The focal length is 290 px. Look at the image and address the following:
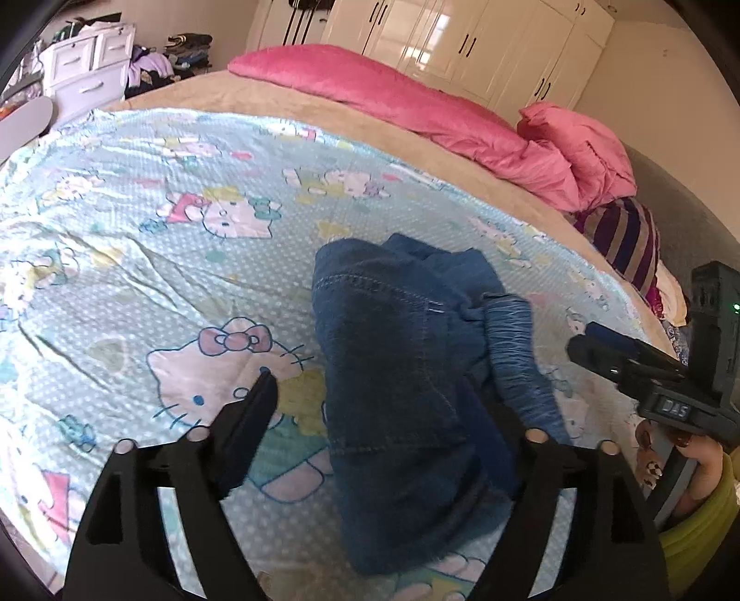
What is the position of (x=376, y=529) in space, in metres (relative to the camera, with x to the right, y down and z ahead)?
(0.003, 0.085, 0.082)

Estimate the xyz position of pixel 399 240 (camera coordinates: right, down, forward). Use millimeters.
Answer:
(30, -58, 257)

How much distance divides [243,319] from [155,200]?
177 mm

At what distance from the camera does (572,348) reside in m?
0.146

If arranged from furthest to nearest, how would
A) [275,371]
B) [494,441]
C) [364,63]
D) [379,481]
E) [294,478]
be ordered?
1. [364,63]
2. [275,371]
3. [294,478]
4. [379,481]
5. [494,441]

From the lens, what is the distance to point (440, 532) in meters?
0.081

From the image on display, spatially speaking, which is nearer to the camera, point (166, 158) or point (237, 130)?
point (166, 158)

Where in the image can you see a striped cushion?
[624, 241]

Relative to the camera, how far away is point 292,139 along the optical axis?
38.8cm

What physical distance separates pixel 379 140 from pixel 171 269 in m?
0.507

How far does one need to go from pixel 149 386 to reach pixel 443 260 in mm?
256

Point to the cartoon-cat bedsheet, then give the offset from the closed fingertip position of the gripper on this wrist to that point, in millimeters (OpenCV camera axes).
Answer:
(138, 258), offset (-181, -70, 38)

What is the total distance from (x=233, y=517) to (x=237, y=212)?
242 millimetres

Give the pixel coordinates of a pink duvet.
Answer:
(416, 110)

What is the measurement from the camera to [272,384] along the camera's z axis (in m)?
0.100

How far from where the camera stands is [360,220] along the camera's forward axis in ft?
0.952

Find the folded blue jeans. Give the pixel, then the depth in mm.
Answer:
[393, 361], 140 mm

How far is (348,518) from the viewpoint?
0.295 ft

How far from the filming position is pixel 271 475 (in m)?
0.118

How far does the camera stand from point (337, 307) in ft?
0.497

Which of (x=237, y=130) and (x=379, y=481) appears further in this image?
(x=237, y=130)
